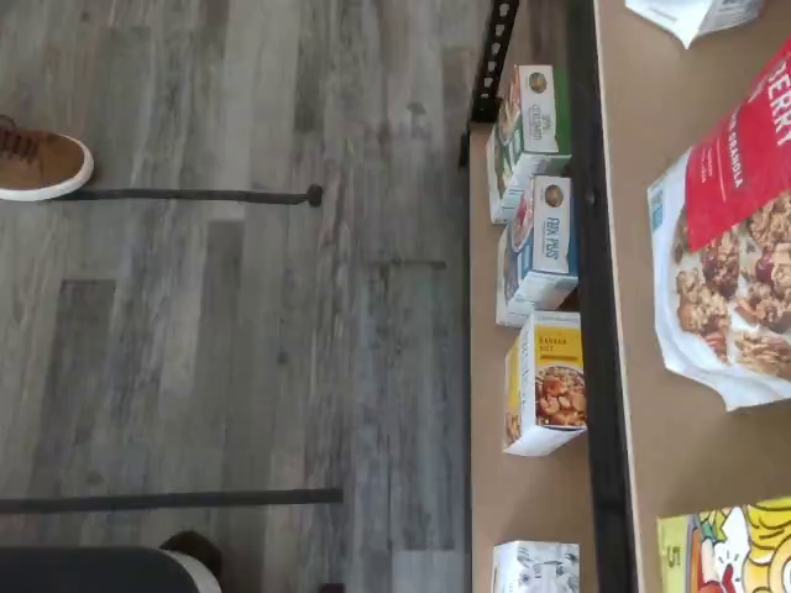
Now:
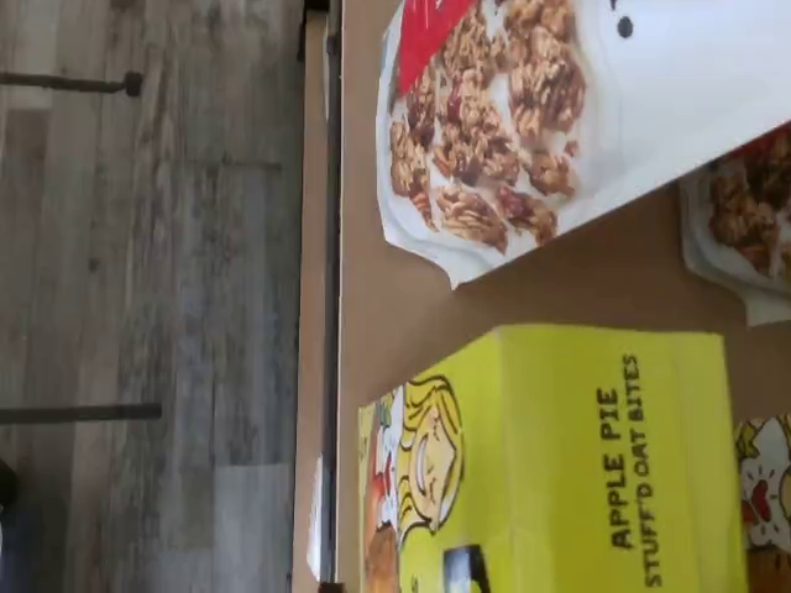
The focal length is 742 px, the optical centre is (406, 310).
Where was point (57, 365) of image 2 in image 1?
[251, 451]
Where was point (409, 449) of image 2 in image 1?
[766, 564]
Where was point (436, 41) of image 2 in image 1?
[739, 214]
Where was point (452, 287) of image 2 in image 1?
[728, 409]
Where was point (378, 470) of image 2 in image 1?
[709, 578]
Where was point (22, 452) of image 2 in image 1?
[221, 532]
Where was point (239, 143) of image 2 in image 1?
[407, 245]
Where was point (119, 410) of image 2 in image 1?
[305, 495]
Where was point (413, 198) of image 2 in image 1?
[705, 336]
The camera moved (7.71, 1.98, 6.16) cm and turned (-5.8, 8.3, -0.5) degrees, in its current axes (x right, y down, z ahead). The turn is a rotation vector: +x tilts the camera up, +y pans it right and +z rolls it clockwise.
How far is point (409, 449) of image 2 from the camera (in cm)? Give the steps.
Same point in image 1: (766, 564)
Lens distortion: small
Without the rotation = (766, 564) rotated by (5.8, -8.3, 0.5) degrees = (632, 473)
Disparity in x = 632 - 409 = 223 px
Pixels from centre = 632 - 406 = 226 px
Depth = (focal length * move right - pixels from centre * move ahead) / disparity = (742 * 7.71 - 226 * 6.16) / 223 = (5720.82 - 1392.16) / 223 = 4328.66 / 223 = 19.4 cm
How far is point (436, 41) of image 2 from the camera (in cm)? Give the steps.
Same point in image 1: (739, 214)
Lens distortion: small
Without the rotation = (739, 214) rotated by (5.8, -8.3, 0.5) degrees = (623, 146)
Disparity in x = 623 - 436 = 187 px
Pixels from centre = 623 - 406 = 217 px
Depth = (focal length * move right - pixels from centre * move ahead) / disparity = (742 * 7.71 - 217 * 6.16) / 187 = (5720.82 - 1336.72) / 187 = 4384.1 / 187 = 23.4 cm
